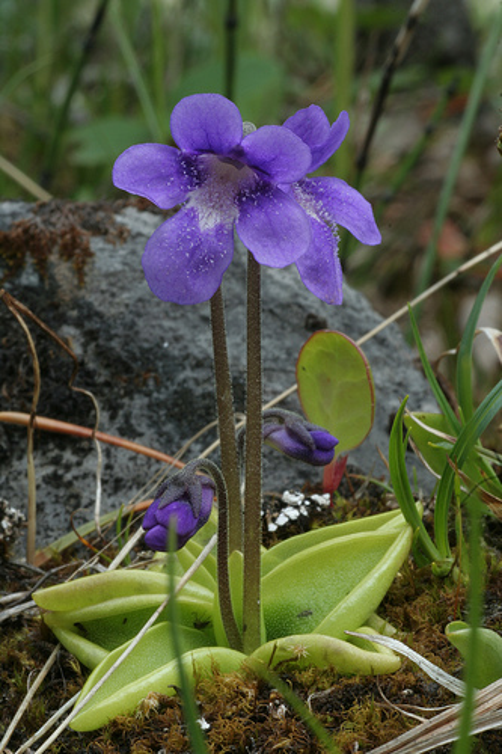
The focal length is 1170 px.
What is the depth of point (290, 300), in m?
0.204
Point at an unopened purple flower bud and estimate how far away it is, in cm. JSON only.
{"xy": [178, 511], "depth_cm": 13.3}
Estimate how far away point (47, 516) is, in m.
0.183
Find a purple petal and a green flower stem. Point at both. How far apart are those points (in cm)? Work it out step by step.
Purple petal: at (187, 258), depth ~ 12.7 cm
Green flower stem: at (252, 468), depth ~ 14.1 cm
Offset in the image plane ~ 2.5 cm
Depth offset = 14.1 - 12.7 = 1.4 cm
Total distance = sqrt(offset in the image plane**2 + depth offset**2) = sqrt(2.5**2 + 1.4**2) = 2.9 cm
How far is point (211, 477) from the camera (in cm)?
14.2
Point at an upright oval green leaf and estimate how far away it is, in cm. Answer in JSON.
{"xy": [336, 388], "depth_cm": 16.5}
